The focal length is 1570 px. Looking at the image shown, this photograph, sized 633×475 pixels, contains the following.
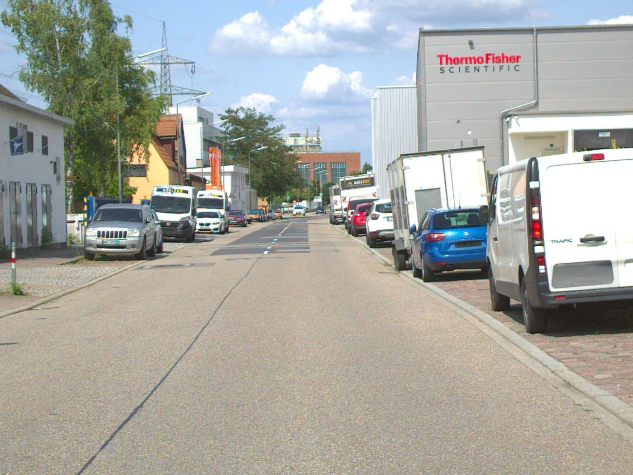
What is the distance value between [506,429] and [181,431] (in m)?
2.20

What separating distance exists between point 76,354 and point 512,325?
527 centimetres

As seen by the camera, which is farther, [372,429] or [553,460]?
[372,429]

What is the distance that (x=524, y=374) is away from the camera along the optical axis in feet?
46.3

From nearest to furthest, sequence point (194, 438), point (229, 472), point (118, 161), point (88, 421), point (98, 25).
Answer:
point (229, 472)
point (194, 438)
point (88, 421)
point (98, 25)
point (118, 161)

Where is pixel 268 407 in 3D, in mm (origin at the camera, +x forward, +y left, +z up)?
(11722, 360, -1255)

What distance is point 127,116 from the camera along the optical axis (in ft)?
252

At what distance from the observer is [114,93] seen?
75.4m

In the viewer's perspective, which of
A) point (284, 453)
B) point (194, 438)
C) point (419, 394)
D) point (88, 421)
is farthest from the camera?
point (419, 394)

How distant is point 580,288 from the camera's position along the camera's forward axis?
55.5 ft

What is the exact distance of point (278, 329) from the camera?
19053mm

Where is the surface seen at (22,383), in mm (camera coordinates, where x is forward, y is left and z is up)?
(13774, 2579, -1268)

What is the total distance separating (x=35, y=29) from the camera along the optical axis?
67977 mm

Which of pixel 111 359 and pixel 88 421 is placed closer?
pixel 88 421

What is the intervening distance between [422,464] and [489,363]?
18.9 ft

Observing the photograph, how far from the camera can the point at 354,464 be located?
30.3 ft

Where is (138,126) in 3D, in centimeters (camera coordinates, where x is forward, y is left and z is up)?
(7564, 856, 530)

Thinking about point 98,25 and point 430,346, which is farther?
point 98,25

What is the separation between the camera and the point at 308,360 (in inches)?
597

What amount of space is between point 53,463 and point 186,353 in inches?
265

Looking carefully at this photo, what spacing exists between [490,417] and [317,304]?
1243 centimetres

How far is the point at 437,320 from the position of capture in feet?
65.2

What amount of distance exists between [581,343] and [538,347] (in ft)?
1.65
